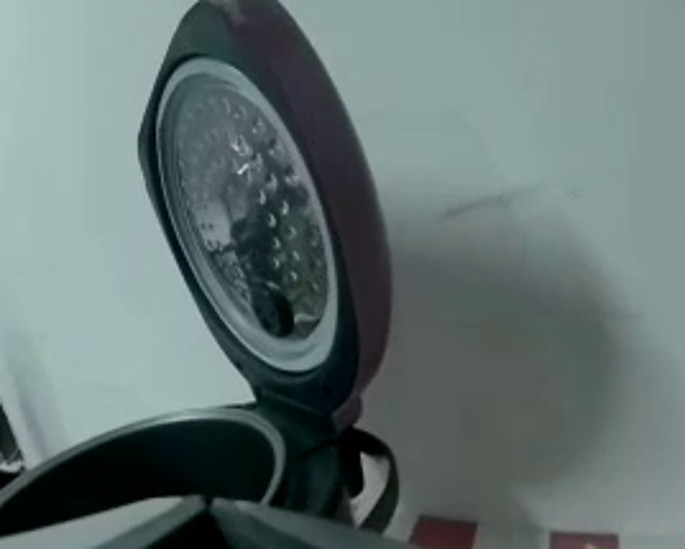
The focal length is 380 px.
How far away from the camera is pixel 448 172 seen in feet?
1.073

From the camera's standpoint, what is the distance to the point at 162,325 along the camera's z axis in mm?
541

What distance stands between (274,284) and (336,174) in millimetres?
121

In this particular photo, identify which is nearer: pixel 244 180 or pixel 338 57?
pixel 244 180

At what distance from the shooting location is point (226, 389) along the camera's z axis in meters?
0.500

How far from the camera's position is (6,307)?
37.50 inches

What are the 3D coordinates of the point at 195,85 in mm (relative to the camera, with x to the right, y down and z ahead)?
(-89, -127, 231)

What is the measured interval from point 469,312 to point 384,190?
0.421 feet

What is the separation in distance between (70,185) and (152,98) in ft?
1.567

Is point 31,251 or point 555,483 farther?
point 31,251

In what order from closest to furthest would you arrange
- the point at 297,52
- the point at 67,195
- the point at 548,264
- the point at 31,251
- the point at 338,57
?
the point at 297,52 < the point at 548,264 < the point at 338,57 < the point at 67,195 < the point at 31,251

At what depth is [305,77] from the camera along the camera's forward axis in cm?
16.8

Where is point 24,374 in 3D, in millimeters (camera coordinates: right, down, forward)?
(-1081, 337, 1002)

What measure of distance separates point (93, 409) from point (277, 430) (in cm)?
75.1

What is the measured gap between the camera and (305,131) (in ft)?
0.549

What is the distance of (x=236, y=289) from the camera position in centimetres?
32.6

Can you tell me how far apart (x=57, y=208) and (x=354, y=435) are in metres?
0.736

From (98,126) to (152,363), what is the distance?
0.410m

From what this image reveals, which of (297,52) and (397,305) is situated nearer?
(297,52)

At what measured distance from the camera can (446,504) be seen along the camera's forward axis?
38.0cm

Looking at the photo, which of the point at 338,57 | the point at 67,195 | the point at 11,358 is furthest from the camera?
the point at 11,358

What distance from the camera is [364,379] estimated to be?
8.33 inches

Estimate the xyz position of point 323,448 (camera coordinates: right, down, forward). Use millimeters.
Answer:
(-8, 111, 236)
